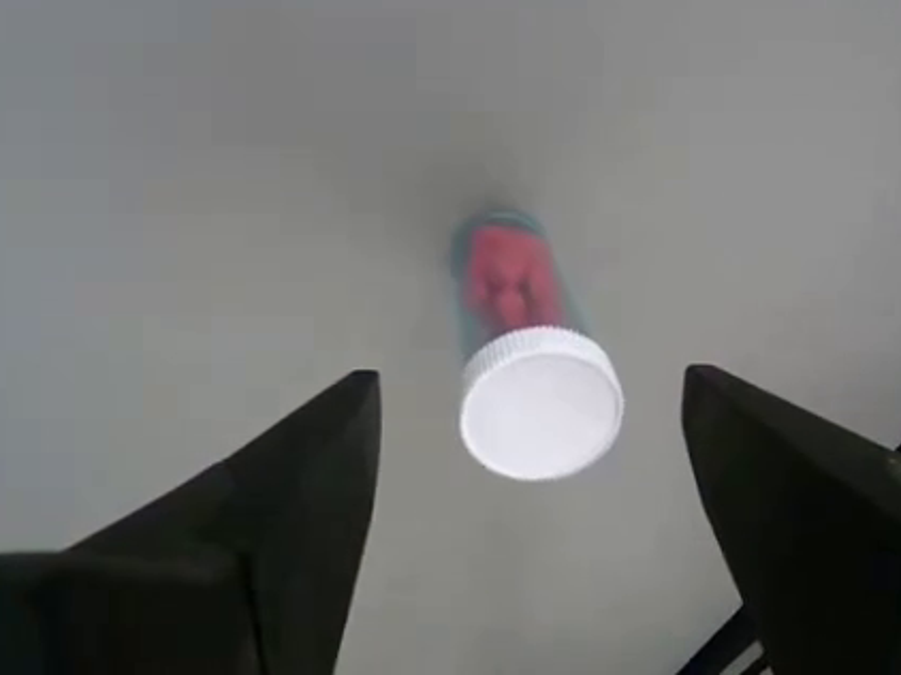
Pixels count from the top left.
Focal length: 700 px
Could you estimate how far the small bottle is from the camera? Measure in cm. Reply in plain English. Answer: The small bottle lies at roughly 11.3 cm from the camera.
